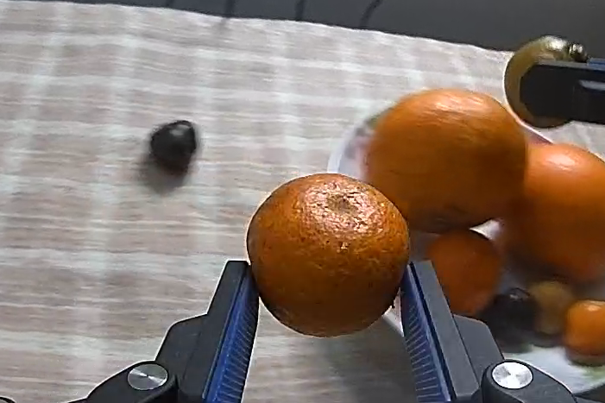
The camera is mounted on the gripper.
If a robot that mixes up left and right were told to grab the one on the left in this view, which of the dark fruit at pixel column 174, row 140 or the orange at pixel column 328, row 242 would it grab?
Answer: the orange
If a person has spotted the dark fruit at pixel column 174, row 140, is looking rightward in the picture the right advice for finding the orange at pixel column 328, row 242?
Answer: yes
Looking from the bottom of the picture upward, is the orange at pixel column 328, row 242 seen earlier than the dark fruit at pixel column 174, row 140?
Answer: yes
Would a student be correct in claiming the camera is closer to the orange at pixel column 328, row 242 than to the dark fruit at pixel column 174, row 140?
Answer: yes
